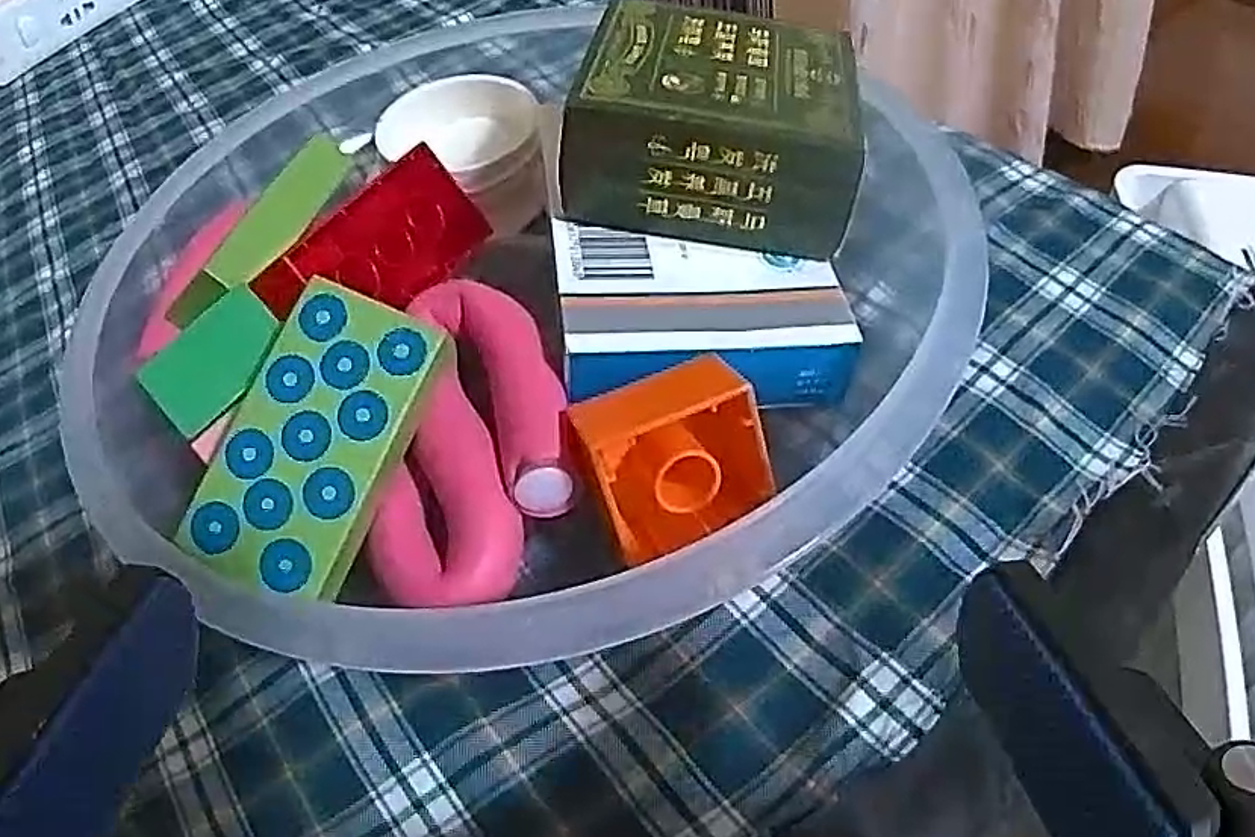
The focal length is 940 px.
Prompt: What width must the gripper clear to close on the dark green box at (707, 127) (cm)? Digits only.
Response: 6.4

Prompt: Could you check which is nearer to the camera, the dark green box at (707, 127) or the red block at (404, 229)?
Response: dark green box

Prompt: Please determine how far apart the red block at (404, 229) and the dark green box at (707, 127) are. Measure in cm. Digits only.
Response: 8.4

